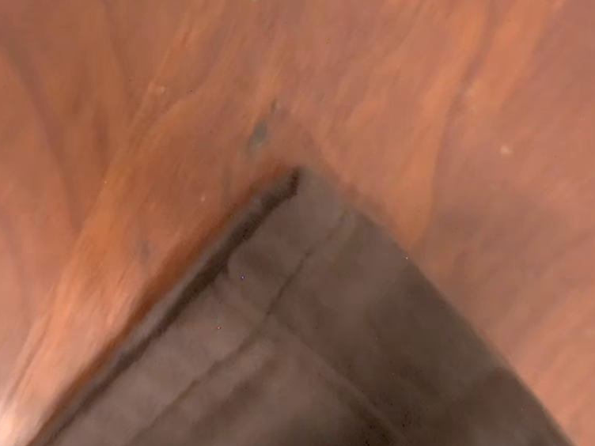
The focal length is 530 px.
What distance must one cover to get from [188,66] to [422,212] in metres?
0.06

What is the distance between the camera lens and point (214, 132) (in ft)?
0.34

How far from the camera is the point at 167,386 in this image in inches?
4.30

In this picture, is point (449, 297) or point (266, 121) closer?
point (266, 121)

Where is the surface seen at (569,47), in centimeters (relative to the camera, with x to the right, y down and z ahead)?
(5.3, -3.3, 12.2)

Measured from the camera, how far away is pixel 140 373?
10.7 centimetres

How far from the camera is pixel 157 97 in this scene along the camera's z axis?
98 millimetres

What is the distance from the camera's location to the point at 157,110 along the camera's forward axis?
0.322ft

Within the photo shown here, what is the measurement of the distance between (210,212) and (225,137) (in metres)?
0.01

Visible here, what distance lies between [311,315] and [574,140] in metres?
0.07

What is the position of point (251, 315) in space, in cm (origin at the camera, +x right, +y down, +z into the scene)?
(-1.0, 1.9, 11.2)

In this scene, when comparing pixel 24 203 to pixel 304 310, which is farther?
pixel 304 310

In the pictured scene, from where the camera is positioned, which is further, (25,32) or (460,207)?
(460,207)

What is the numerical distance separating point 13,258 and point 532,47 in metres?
0.11

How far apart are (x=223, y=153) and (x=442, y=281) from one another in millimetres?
56

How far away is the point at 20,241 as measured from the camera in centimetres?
9.5

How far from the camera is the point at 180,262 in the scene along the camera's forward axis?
0.10 metres

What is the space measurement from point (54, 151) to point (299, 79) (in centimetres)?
4.8

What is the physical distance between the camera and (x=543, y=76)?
0.398ft

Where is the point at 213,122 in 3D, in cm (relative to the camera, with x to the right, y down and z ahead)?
(-1.7, -1.8, 10.2)

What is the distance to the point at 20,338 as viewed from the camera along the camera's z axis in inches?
3.87
